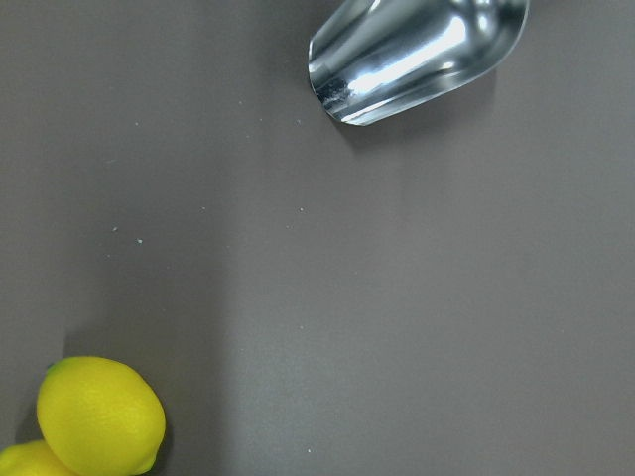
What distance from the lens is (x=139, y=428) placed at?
0.285m

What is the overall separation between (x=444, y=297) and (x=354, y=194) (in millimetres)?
100

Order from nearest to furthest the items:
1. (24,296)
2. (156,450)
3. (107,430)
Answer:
(107,430)
(156,450)
(24,296)

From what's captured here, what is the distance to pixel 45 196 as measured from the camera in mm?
323

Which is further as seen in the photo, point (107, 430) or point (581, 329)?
point (581, 329)

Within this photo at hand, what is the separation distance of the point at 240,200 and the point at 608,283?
277 mm

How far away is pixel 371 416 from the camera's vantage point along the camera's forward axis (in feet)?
1.110

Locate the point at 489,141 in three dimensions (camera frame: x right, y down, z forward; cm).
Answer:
(12.3, -6.9, 33.0)

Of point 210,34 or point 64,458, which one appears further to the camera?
point 210,34

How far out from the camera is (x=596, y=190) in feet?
1.096

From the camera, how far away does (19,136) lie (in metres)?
0.320

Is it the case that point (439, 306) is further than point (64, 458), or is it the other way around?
point (439, 306)

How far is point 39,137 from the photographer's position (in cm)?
32.0

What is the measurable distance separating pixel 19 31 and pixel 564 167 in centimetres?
39.6

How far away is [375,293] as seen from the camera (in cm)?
33.3

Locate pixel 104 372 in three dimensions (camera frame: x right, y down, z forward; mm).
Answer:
(-138, 87, 295)

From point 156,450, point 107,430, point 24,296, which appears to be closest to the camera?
point 107,430

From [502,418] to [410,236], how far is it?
0.505 ft

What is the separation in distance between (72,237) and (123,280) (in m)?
0.046

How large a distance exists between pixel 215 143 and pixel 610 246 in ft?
0.974

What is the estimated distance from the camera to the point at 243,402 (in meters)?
0.335

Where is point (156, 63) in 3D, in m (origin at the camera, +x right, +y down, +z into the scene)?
(-0.113, -0.121, 0.320)

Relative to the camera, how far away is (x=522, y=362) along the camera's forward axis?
34.0 centimetres
